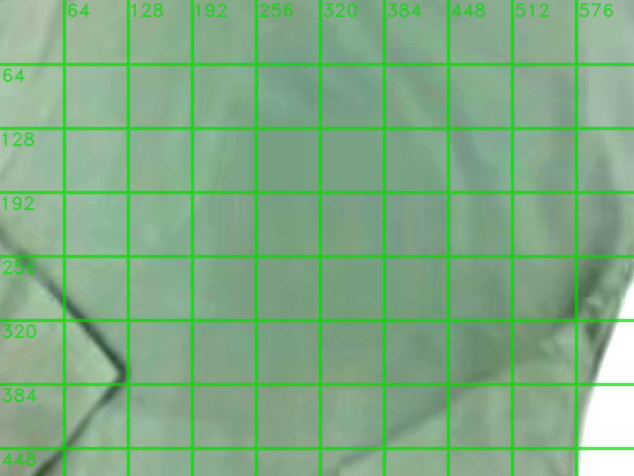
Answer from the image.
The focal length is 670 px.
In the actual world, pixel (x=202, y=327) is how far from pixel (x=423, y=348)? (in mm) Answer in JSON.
{"result_mm": 122}
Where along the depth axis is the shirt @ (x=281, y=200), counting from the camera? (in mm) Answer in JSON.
{"result_mm": 359}
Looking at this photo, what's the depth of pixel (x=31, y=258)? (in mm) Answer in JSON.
{"result_mm": 437}
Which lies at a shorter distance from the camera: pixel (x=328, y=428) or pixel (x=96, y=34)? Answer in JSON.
{"result": "pixel (x=328, y=428)"}
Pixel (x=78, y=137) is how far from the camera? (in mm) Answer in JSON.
{"result_mm": 459}
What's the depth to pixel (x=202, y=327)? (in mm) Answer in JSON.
{"result_mm": 354}
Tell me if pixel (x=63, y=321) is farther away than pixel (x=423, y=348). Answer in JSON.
{"result": true}
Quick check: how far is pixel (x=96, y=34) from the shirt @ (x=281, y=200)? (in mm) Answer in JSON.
{"result_mm": 230}
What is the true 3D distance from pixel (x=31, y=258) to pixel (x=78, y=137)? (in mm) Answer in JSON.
{"result_mm": 87}
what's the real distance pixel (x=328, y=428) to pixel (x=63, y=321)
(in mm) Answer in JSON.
{"result_mm": 189}
